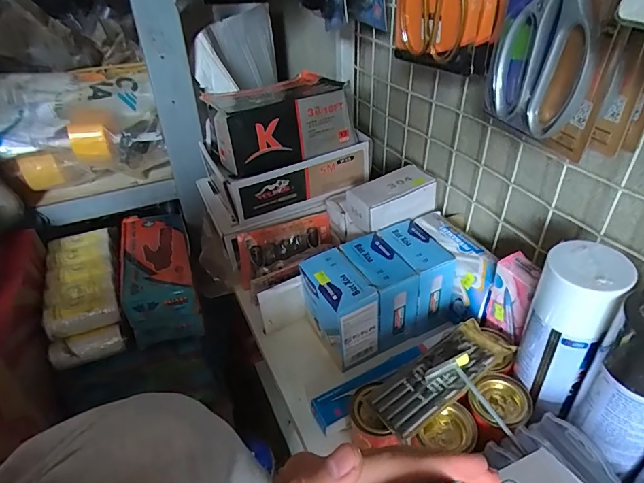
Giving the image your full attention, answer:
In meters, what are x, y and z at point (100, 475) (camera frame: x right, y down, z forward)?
(-0.156, 0.166, 0.304)

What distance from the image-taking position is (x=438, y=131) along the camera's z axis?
59.1cm

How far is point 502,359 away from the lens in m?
0.427

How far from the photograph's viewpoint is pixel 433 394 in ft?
1.316

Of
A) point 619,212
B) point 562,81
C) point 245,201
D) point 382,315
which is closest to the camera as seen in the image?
point 562,81

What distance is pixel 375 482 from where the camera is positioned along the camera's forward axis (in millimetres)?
197

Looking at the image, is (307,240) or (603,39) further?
(307,240)

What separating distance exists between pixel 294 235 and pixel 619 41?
43.0 centimetres

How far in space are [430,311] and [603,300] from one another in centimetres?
22.9

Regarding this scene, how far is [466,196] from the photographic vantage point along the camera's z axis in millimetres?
564

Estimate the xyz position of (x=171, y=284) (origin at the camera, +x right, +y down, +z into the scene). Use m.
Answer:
(-0.214, 0.061, 0.611)

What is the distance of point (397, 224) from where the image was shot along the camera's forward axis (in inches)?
22.01

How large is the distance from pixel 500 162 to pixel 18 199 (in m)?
0.720

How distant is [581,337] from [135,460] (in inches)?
13.94

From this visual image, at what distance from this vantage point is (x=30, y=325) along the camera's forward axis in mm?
552

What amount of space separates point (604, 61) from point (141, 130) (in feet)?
2.161

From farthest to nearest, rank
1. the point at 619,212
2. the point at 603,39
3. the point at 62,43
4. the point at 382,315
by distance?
the point at 62,43, the point at 382,315, the point at 619,212, the point at 603,39

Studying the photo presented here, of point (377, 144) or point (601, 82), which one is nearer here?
point (601, 82)

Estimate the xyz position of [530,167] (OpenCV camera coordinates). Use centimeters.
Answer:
(23.6, -8.4, 47.5)

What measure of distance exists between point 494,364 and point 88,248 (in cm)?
63.0

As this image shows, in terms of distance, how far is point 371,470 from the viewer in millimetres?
197

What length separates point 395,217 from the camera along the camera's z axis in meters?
0.566
